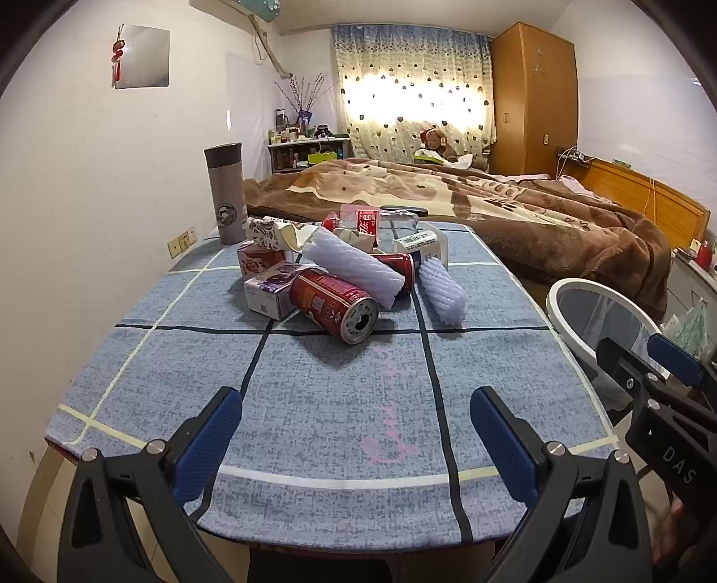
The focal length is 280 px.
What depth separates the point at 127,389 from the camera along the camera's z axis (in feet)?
0.656

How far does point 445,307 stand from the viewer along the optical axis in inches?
10.42

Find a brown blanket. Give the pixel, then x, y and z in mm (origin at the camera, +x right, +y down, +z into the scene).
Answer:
(493, 202), at (526, -408, 899)

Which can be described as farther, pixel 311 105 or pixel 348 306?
pixel 311 105

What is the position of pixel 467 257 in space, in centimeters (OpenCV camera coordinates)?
(17.8, -8.3, 40.6)

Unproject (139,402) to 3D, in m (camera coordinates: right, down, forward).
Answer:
(-0.202, 0.086, 0.190)

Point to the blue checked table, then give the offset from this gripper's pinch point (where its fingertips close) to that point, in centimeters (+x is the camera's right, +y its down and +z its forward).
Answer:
(341, 404), offset (-1.0, 3.8, 7.4)

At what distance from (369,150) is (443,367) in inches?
103.66

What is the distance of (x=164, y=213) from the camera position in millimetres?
1068

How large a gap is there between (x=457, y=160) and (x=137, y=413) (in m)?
2.699

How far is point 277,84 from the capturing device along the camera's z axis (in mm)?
1933

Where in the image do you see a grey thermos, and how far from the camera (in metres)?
(226,193), 0.439 metres

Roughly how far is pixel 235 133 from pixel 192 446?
6.960 feet

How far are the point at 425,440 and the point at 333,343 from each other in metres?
0.127

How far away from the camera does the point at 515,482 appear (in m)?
0.062

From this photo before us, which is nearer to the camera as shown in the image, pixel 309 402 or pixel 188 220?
pixel 309 402

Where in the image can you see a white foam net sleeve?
(354,267)

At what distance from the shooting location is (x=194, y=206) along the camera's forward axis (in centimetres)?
129.6

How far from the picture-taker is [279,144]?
2.056m

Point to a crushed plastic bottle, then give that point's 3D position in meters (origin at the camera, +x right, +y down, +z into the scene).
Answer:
[372, 222], at (0.027, -0.136, 0.417)

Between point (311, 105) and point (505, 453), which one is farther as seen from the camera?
point (311, 105)

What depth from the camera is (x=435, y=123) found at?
2143 millimetres

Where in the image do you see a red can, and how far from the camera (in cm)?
[334, 307], 24.0 cm
